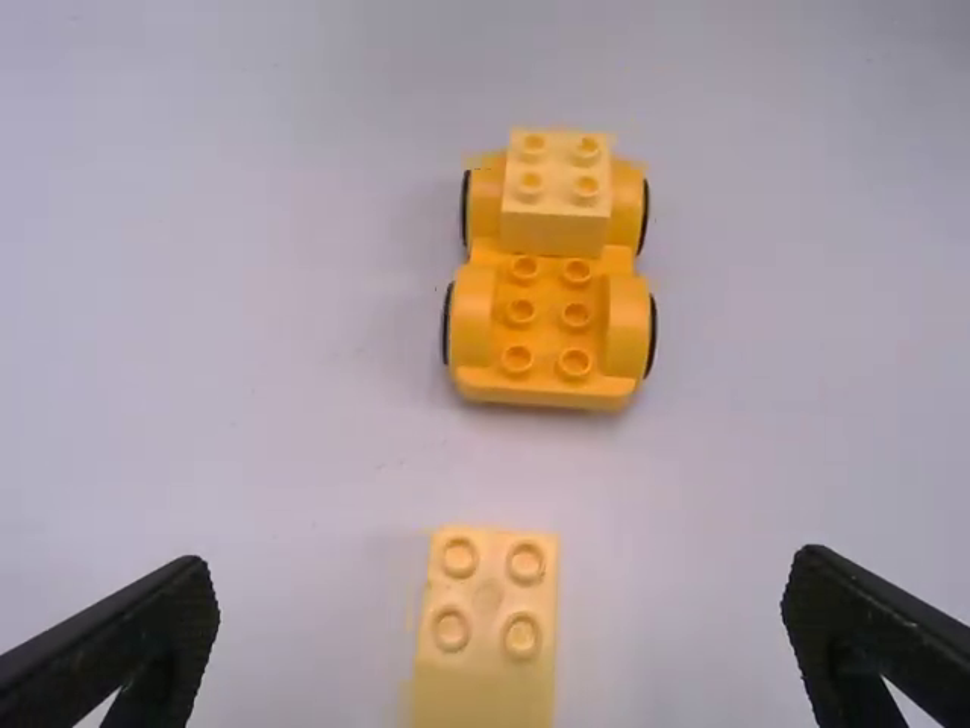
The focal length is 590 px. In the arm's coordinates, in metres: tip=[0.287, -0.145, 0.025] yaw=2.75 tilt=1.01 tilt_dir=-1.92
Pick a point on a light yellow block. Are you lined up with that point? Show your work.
Light yellow block: pixel (487, 630)
Where the gripper would land, going straight down: (515, 625)
Gap right in the image ≈ -0.006 m
Gap up in the image ≈ -0.001 m
Image right, in the arm's axes = (cos(yaw), sin(yaw)) = (cos(2.75), sin(2.75)) = (-0.924, 0.382)
Image up, in the arm's axes = (-sin(yaw), cos(yaw)) = (-0.382, -0.924)
Move = gap right · image right + gap up · image up = -0.006 · (-0.924, 0.382) + (-0.001) · (-0.382, -0.924) = (0.006, -0.001) m
Target = tip + move = (0.287, -0.145) + (0.006, -0.001) = (0.293, -0.146) m
Distance to move = √(0.006² + (-0.001)²) = 0.006 m
Lined up (within 0.02 m)? 0.006 < 0.02, so yes
